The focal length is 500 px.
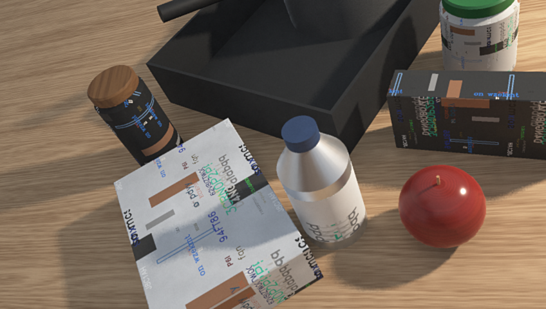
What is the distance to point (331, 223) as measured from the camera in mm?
452

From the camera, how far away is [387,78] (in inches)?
22.80

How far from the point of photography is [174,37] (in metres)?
0.694

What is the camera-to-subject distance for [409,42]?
23.59 inches

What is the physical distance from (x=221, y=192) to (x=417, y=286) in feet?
0.680

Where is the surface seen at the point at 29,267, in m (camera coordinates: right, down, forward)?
(-0.295, 0.137, 0.600)

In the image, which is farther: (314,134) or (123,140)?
(123,140)

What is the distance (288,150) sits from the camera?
41.8 centimetres

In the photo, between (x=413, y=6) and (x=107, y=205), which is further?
(x=107, y=205)

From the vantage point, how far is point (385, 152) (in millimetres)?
546

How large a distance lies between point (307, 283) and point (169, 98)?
0.370 metres

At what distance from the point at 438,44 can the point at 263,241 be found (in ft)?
1.172

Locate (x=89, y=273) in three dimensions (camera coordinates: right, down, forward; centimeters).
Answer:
(-21.0, 13.6, 56.5)

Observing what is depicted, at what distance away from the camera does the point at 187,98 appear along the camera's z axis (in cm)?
67.9

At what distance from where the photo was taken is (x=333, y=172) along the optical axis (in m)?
0.414

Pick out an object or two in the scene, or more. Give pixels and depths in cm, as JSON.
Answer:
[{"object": "bottle", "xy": [321, 185], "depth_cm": 41.3}, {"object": "jar", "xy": [132, 113], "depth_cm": 56.1}, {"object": "box", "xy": [212, 228], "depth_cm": 47.9}]

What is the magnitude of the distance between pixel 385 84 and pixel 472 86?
0.438 ft

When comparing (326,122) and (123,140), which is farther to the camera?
(123,140)
